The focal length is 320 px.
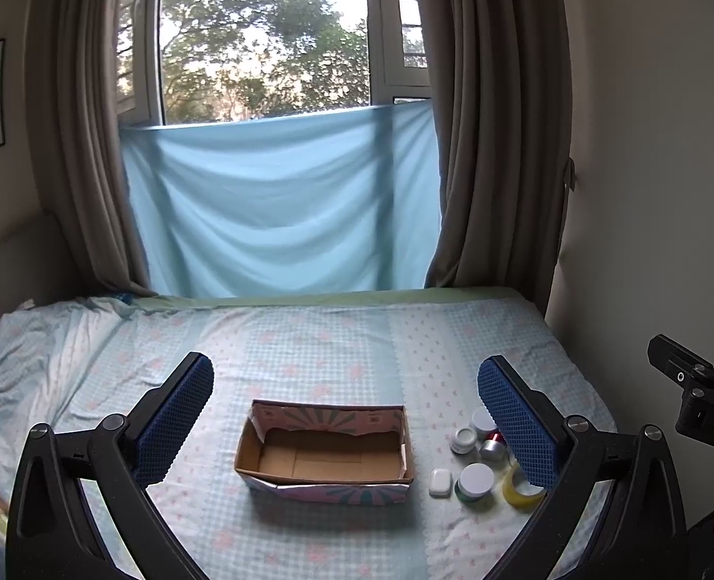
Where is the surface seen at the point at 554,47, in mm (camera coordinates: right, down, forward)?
(655, -767, 634)

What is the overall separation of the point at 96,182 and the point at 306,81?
34.13 inches

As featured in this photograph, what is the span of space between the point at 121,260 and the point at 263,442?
3.056ft

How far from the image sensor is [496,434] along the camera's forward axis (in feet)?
1.816

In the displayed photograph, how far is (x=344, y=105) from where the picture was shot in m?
1.004

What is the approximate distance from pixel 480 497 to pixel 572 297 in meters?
0.768

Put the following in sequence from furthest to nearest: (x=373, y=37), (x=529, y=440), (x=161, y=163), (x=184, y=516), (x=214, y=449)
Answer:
(x=161, y=163)
(x=373, y=37)
(x=214, y=449)
(x=184, y=516)
(x=529, y=440)

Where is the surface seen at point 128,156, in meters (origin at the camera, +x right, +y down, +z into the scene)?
(-0.933, -0.531, 0.948)

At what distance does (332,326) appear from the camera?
921mm

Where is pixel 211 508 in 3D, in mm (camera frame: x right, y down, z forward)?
(-275, 429, 452)

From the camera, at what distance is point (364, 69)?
36.95 inches

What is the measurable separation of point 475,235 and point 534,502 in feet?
2.596

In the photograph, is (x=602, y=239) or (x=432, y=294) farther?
(x=432, y=294)

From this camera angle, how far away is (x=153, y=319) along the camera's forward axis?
93.5 centimetres

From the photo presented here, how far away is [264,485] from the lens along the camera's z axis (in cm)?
45.2

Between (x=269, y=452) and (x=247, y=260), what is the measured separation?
0.827 m

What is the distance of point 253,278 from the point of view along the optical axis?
1.251 m

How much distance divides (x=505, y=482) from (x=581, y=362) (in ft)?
1.999

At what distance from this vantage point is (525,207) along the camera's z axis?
0.940 m

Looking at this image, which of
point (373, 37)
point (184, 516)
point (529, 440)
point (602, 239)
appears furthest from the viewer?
point (373, 37)

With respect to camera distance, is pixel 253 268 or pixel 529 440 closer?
pixel 529 440

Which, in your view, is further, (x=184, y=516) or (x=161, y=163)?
(x=161, y=163)

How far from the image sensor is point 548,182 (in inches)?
34.35
